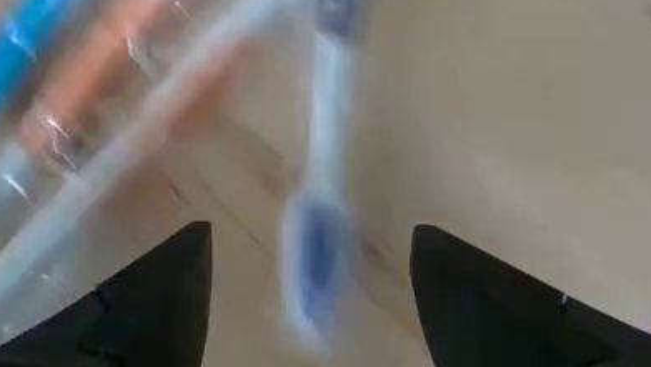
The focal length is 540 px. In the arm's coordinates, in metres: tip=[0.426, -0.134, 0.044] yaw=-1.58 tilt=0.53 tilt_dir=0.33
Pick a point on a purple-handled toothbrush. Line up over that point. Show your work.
Purple-handled toothbrush: pixel (322, 145)
Where the gripper would land: (328, 256)
Offset right in the picture ≈ 0.000 m
Offset up in the picture ≈ 0.028 m
Picture right, in the arm's axes = (cos(yaw), sin(yaw)) = (cos(-1.58), sin(-1.58)) = (-0.009, -1.000)
Picture up, in the arm's axes = (-sin(yaw), cos(yaw)) = (1.000, -0.009)
Move = offset right × picture right + offset up × picture up = 0.000 × (-0.009, -1.000) + 0.028 × (1.000, -0.009) = (0.028, 0.000) m
Target = tip + move = (0.426, -0.134) + (0.028, 0.000) = (0.454, -0.134) m
Distance to move = √(0.028² + 0.000²) = 0.028 m
Already lined up (within 0.02 m)? 0.028 ≥ 0.02, so no
